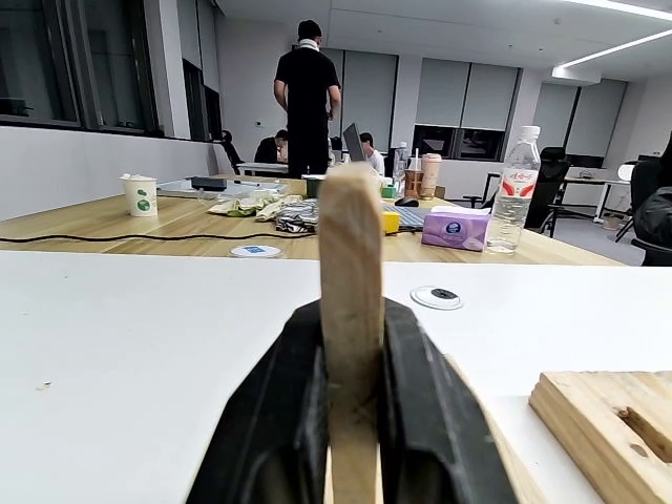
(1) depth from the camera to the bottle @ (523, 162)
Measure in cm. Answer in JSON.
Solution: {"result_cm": 54.1}
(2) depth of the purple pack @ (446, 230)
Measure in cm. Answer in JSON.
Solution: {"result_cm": 59.5}
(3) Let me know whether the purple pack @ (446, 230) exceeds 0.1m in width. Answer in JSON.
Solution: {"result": false}
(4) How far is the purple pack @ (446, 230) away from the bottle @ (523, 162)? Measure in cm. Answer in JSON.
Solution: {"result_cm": 16.4}
